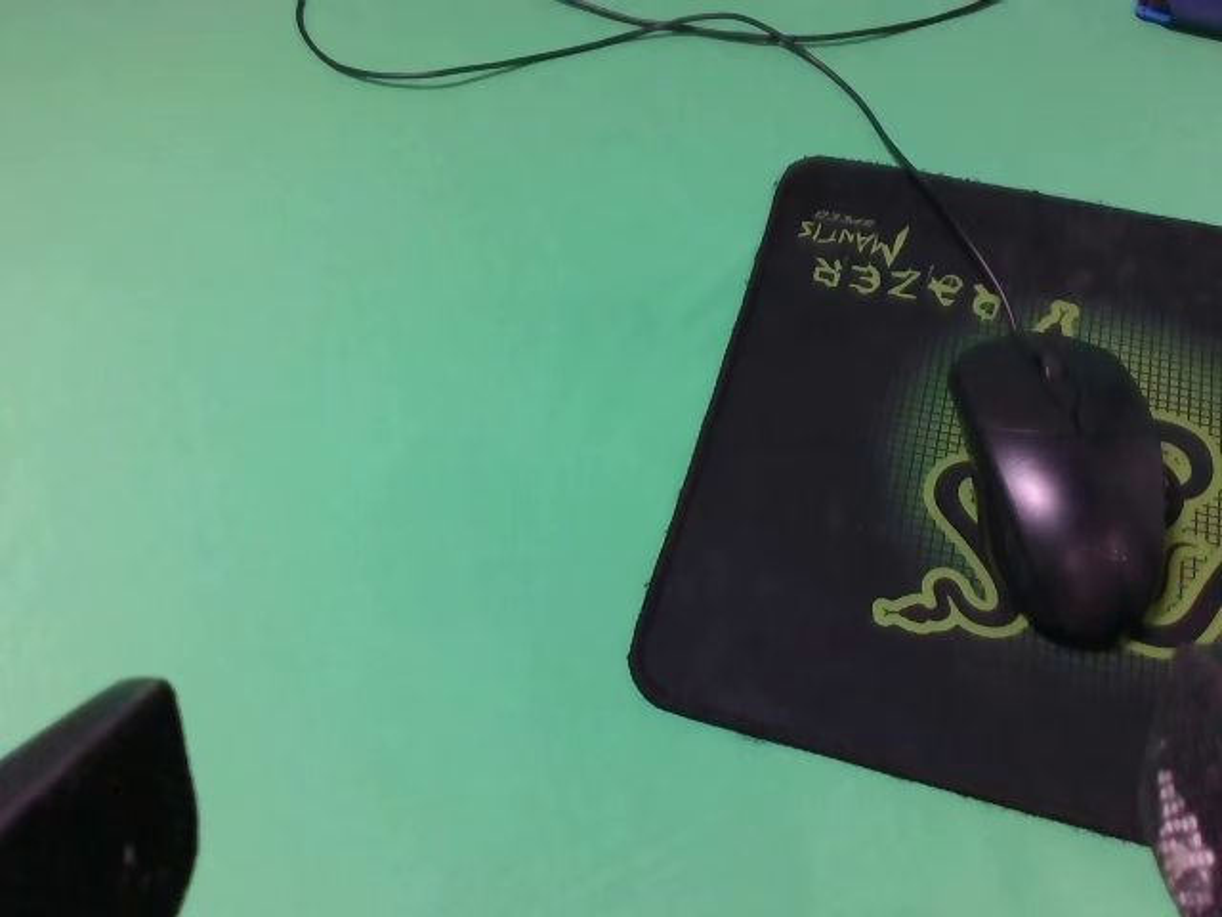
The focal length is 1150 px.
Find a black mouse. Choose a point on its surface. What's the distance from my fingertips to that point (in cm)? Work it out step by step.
Where the fingertips would meet: at (652, 747), depth: about 12.4 cm
Black mouse: at (1054, 415), depth: about 37.4 cm
Ahead = object depth - fingertip depth = 37.4 - 12.4 = 25.0 cm
Right of the fingertips: about 13.6 cm
Down from the fingertips: about -4.6 cm
Total distance = sqrt(ahead^2 + right^2 + down^2) = sqrt(25.0^2 + 13.6^2 + (-4.6)^2) = 28.8 cm
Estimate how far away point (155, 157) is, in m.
0.50
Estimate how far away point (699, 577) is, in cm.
38.4
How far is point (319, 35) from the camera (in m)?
0.54
